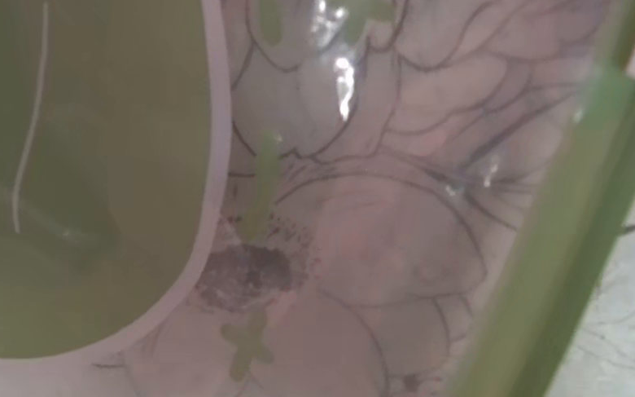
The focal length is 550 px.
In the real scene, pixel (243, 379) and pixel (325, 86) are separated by 0.064 meters, point to point.
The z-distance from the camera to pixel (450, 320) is 0.111 meters.
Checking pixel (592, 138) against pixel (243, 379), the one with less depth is pixel (592, 138).
